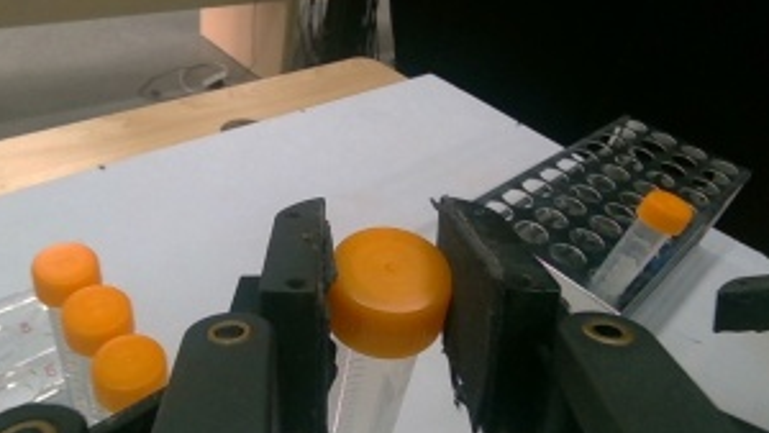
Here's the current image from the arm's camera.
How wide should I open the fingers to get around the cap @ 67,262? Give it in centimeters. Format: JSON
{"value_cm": 2.1}
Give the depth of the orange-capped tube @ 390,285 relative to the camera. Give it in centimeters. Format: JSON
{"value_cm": 9.5}
